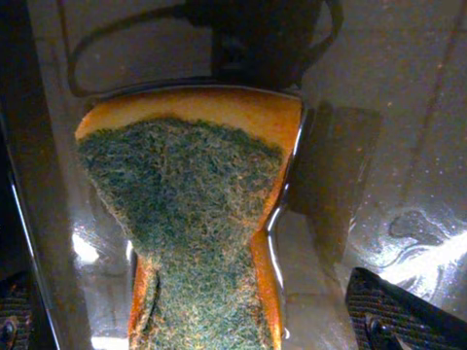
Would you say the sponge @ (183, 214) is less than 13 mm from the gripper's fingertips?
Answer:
No
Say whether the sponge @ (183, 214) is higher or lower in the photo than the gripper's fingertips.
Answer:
Higher
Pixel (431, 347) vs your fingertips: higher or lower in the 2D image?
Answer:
Lower
